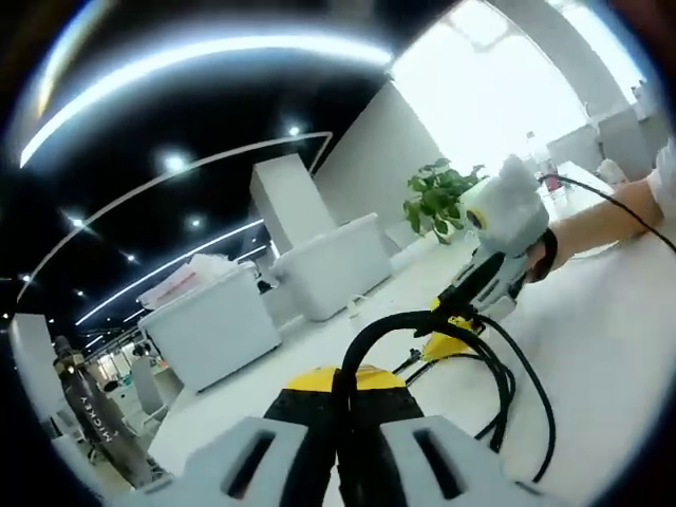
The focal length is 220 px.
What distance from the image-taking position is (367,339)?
11.1 centimetres

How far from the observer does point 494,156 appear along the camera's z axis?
5.855ft

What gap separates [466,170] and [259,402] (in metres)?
2.67

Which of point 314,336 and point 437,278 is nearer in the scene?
point 437,278

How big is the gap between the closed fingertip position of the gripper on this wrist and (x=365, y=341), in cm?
2.0

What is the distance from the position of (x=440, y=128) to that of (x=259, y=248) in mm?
4714

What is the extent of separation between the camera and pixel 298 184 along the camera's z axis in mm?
3124

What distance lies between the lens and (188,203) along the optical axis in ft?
9.86

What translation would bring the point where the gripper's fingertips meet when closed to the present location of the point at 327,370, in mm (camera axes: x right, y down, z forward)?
(-6, 3, -29)

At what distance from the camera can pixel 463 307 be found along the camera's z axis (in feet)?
0.60

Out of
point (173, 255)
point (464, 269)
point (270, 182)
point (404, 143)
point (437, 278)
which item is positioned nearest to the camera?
point (464, 269)

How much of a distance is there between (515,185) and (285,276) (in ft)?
2.19

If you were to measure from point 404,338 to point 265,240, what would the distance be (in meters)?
5.28

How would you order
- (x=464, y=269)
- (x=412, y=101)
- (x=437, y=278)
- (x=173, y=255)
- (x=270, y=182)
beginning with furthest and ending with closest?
(x=173, y=255), (x=270, y=182), (x=412, y=101), (x=437, y=278), (x=464, y=269)

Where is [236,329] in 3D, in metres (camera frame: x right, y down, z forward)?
(-0.320, 0.209, 0.573)

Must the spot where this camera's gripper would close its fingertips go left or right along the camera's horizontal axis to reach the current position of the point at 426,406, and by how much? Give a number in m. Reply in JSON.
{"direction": "right", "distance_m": 0.082}

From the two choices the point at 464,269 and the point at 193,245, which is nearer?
the point at 464,269

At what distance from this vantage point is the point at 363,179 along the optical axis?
346.1 centimetres

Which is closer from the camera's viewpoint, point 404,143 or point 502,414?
point 502,414

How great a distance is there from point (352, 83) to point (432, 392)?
3.23m

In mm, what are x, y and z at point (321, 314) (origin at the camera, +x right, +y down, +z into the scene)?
(-76, 181, 695)

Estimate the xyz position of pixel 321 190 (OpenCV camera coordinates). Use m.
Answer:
(-0.501, -1.417, 4.568)

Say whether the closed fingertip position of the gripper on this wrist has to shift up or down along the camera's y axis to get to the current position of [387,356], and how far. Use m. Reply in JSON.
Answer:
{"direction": "down", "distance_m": 0.100}

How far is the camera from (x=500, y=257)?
0.607 ft

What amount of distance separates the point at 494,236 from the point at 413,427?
0.581 feet

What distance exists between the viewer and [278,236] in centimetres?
315.7

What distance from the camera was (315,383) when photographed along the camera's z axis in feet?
0.27
